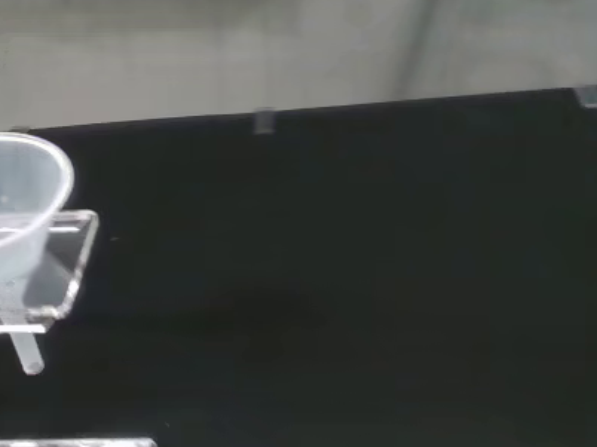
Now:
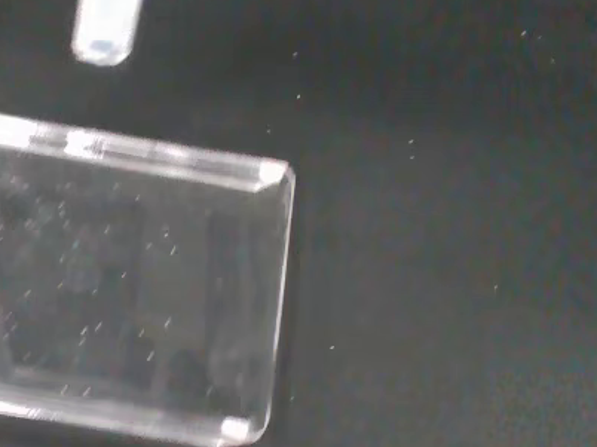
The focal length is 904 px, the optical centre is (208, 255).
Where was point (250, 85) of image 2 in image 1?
[141, 395]
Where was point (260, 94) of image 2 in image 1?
[147, 399]
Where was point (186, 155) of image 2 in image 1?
[101, 439]
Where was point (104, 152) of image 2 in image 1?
[56, 443]
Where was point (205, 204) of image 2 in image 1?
out of view
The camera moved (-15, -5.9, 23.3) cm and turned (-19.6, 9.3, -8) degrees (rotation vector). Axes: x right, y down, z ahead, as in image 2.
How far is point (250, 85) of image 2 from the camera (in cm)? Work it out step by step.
In image 1: (141, 395)
Lens distortion: small
Without the rotation = (141, 395) rotated by (19.6, -9.3, 8) degrees = (-9, 61)
Parallax in x = -9 - 250 = -259 px
Pixels from centre = -9 - 208 = -217 px
Depth = (focal length * move right - pixels from centre * move ahead) / parallax = (904 * (-15) - (-217) * 23.3) / (-259) = (-13560 - (-5056.1)) / (-259) = -8503.9 / (-259) = 32.8 cm
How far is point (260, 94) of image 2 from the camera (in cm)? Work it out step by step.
In image 1: (147, 399)
Lens distortion: small
Without the rotation = (147, 399) rotated by (19.6, -9.3, 8) degrees = (-3, 66)
Parallax in x = -3 - 260 = -263 px
Pixels from centre = -3 - 208 = -211 px
Depth = (focal length * move right - pixels from centre * move ahead) / parallax = (904 * (-15) - (-211) * 23.3) / (-263) = (-13560 - (-4916.3)) / (-263) = -8643.7 / (-263) = 32.9 cm
